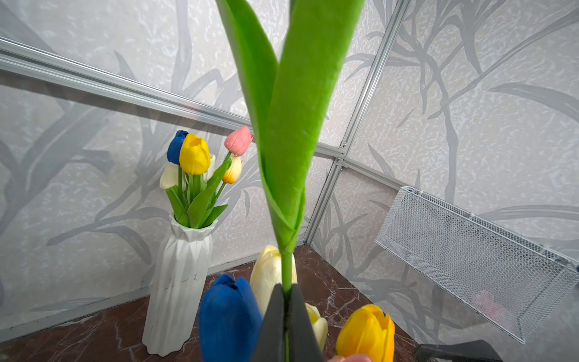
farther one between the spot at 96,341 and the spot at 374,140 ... spot at 374,140
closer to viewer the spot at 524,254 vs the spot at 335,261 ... spot at 524,254
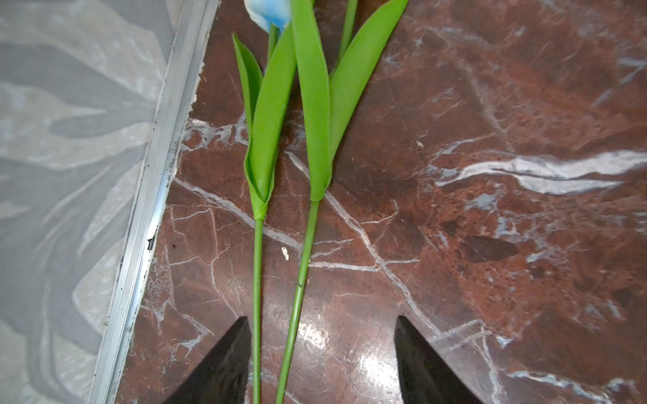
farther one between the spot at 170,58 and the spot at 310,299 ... spot at 170,58
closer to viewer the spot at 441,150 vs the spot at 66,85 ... spot at 441,150
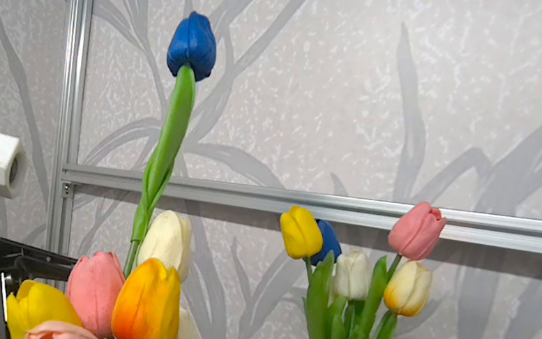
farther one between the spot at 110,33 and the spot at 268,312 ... spot at 110,33
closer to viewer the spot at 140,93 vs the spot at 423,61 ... spot at 423,61
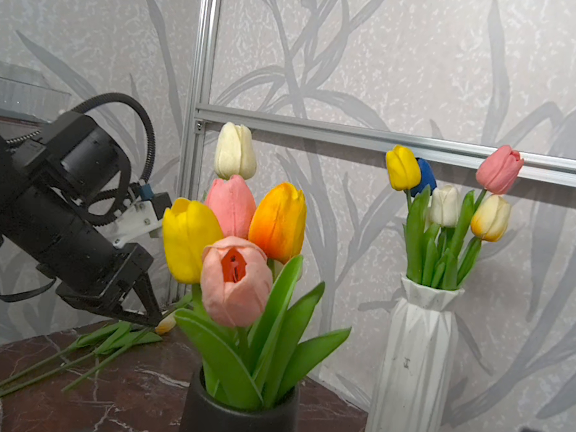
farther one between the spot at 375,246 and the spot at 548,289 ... spot at 375,246
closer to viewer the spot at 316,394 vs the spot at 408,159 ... spot at 408,159
